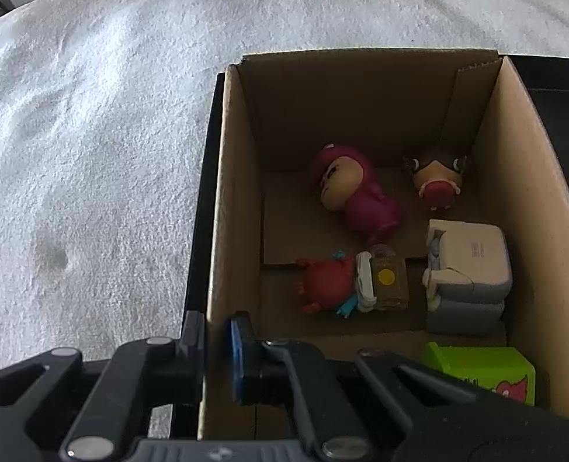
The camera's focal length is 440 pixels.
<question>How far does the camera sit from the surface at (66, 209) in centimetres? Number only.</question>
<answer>28.4</answer>
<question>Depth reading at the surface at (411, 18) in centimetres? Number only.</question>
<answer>35.8</answer>
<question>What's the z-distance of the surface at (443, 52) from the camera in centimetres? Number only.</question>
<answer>18.8</answer>
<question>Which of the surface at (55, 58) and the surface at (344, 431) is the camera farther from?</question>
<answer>surface at (55, 58)</answer>
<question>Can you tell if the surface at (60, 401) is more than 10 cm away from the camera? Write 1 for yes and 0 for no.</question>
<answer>0</answer>
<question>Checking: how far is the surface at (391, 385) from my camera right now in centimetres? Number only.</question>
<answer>7.9</answer>
